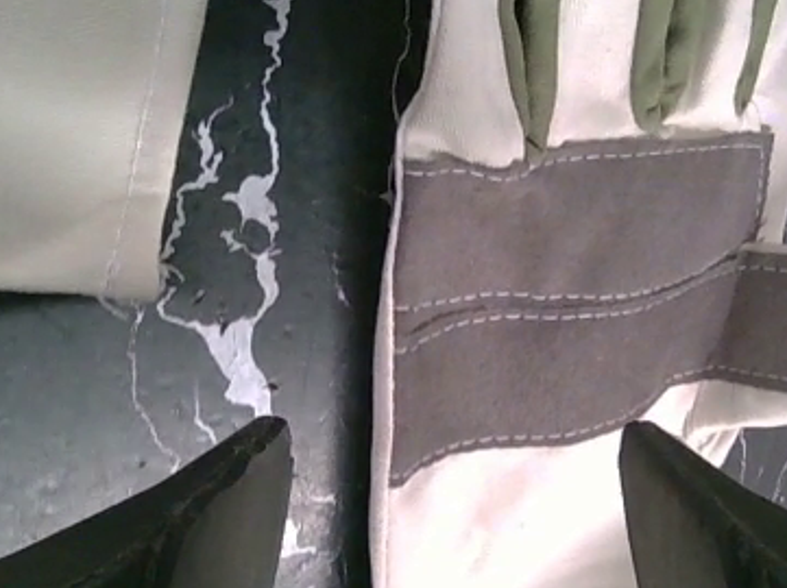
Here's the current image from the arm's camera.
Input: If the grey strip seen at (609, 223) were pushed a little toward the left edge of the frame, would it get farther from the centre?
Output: no
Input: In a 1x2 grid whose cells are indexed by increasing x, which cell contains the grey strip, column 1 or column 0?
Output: column 1
